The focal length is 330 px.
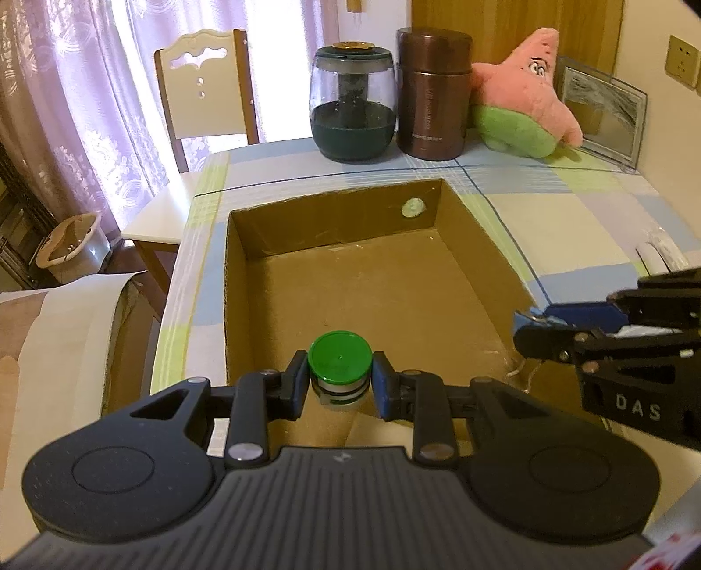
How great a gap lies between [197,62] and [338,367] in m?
1.112

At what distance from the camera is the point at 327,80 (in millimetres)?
362

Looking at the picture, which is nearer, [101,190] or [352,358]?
[352,358]

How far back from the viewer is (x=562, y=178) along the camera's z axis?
1.394 feet

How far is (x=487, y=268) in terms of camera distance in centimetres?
26.3

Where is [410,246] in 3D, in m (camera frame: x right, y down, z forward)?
(0.062, -0.039, 0.331)

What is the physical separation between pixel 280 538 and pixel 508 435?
0.053 meters

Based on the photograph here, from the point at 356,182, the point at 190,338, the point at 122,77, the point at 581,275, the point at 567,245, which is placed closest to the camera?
the point at 190,338

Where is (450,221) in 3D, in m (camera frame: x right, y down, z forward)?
(0.099, -0.063, 0.312)

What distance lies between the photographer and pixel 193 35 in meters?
0.726

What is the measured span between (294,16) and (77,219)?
1430 millimetres

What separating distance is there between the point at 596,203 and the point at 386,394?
0.489 metres

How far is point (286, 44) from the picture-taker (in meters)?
0.998

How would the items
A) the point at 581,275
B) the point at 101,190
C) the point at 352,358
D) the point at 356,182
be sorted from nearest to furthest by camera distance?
the point at 352,358
the point at 581,275
the point at 356,182
the point at 101,190

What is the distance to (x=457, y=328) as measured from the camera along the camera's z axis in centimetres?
26.8

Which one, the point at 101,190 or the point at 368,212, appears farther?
the point at 101,190

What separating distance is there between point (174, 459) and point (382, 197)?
0.289 m

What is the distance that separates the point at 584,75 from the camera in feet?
1.323

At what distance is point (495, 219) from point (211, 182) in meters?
0.387

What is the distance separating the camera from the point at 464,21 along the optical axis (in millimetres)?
369

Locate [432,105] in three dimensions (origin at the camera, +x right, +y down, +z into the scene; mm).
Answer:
(113, -244, 390)

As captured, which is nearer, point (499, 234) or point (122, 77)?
point (499, 234)

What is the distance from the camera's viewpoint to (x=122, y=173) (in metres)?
1.191
